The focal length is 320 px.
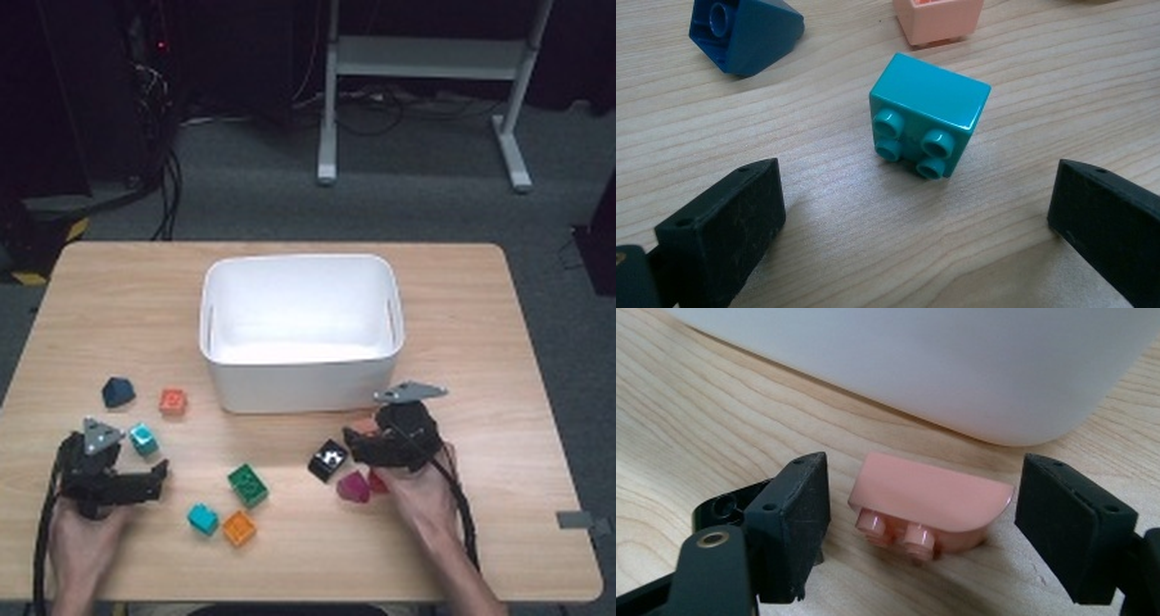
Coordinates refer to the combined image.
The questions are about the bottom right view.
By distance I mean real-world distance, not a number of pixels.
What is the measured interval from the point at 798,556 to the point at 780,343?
10.2 cm

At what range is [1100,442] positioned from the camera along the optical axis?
0.130m

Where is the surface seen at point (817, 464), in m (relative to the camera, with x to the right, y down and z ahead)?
(-0.020, 0.001, 0.092)

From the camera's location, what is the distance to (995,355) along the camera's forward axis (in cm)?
8.7

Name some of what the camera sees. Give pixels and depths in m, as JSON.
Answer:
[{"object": "white bin", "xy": [940, 355], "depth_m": 0.097}, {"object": "pink brick", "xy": [928, 505], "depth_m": 0.083}]

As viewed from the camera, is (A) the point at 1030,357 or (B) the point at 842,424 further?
(B) the point at 842,424

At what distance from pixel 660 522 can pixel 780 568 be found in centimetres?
10.1

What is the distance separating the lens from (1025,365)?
0.086 meters

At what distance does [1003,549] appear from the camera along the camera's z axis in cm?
11.6

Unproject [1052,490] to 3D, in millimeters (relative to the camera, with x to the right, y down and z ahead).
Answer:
(42, 7, 81)

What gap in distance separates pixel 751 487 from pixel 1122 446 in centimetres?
14.4

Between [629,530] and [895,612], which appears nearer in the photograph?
[895,612]

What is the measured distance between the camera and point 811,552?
8.3cm

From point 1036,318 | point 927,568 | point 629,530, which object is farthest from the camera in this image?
point 629,530

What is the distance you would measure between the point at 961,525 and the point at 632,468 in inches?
6.24

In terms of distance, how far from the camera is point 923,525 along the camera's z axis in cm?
8.1

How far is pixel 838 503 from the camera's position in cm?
13.2

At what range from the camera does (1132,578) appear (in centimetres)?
6.3
